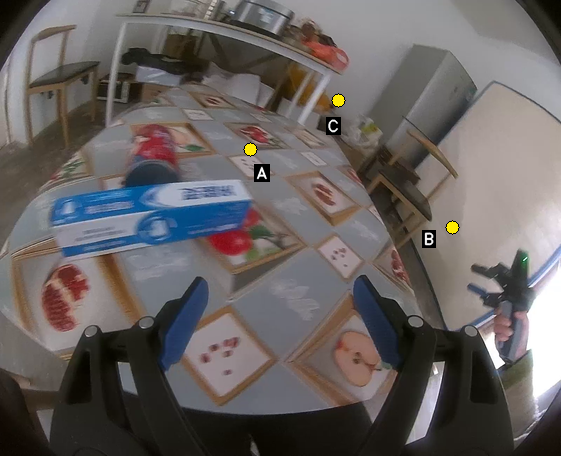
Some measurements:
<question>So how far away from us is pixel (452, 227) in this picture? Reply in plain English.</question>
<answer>Pixel (452, 227) lies at roughly 126.0 centimeters from the camera.</answer>
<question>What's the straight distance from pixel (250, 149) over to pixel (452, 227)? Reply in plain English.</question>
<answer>The estimated distance from pixel (452, 227) to pixel (250, 149) is 161.8 centimeters.</answer>
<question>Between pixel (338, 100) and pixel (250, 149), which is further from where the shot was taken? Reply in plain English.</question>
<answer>Comparing how far pixel (250, 149) and pixel (338, 100) are from the camera, the farther is pixel (338, 100).</answer>
